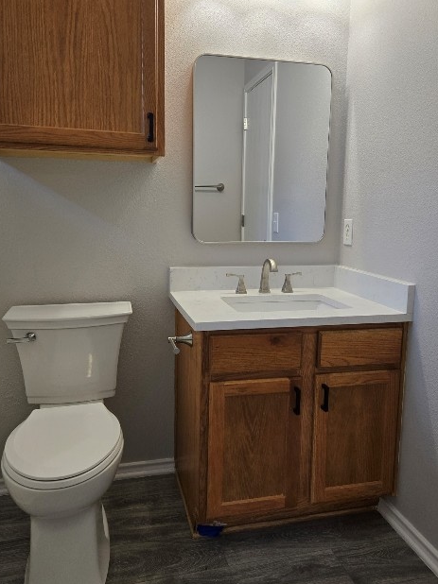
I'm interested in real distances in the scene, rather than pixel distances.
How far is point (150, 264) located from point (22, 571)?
3.88 ft

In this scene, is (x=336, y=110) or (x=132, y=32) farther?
(x=336, y=110)

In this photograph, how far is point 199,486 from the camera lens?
163 centimetres

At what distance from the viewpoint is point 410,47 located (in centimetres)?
162

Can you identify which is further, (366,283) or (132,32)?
(366,283)

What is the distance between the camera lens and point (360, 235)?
6.61ft

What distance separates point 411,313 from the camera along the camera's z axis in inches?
66.5

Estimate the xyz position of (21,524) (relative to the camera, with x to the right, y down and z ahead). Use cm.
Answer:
(-75, 88, 182)

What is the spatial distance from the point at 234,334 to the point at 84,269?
77 cm

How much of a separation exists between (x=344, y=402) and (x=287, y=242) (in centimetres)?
78

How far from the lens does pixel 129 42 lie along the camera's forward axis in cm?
156

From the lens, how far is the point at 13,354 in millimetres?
1944

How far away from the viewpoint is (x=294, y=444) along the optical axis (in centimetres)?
168

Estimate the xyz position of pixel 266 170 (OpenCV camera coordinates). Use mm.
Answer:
(211, -541, 2048)

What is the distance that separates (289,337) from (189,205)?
76cm

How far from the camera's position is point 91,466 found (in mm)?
1386

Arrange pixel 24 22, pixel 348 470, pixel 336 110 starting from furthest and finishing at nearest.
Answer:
pixel 336 110 → pixel 348 470 → pixel 24 22

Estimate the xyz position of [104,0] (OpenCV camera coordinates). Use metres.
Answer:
(-0.38, -0.98, 1.52)

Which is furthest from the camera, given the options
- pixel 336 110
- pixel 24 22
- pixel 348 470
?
pixel 336 110

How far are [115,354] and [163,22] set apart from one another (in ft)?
4.05

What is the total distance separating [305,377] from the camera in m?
1.66

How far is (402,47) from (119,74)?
1.03 meters

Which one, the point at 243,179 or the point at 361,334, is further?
the point at 243,179
